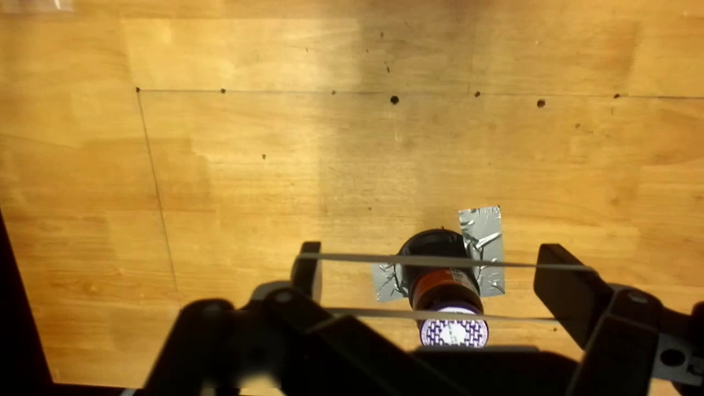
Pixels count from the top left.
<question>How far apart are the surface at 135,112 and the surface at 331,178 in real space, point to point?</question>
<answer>Approximately 25.2 centimetres.</answer>
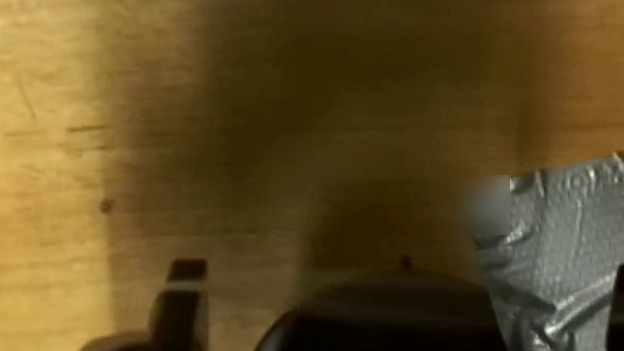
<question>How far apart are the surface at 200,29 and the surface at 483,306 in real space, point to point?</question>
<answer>Approximately 11.9 centimetres.</answer>
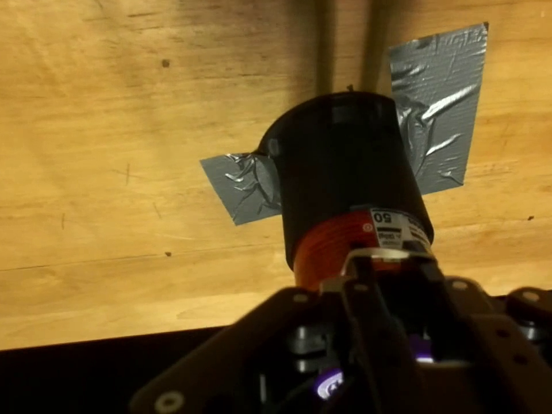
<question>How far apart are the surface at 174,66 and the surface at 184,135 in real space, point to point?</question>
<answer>Approximately 4.5 centimetres.</answer>
